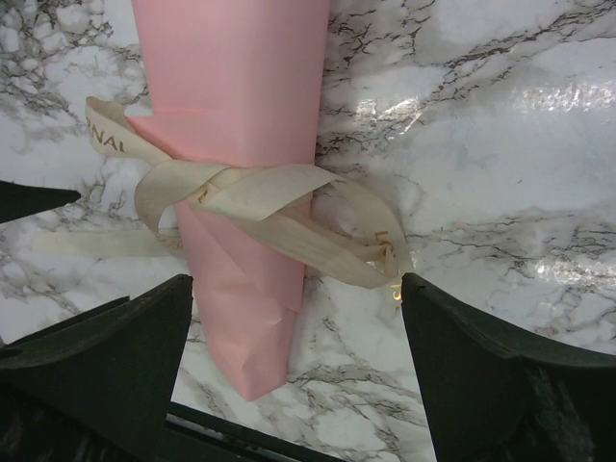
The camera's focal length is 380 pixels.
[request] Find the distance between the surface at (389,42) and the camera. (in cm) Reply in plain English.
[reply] 22.8 cm.
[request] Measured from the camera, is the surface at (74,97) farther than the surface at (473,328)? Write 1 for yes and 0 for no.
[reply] 1
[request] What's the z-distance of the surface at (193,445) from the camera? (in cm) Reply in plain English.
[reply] Close to 38.7 cm.
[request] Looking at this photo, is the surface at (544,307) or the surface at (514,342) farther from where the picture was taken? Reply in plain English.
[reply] the surface at (544,307)
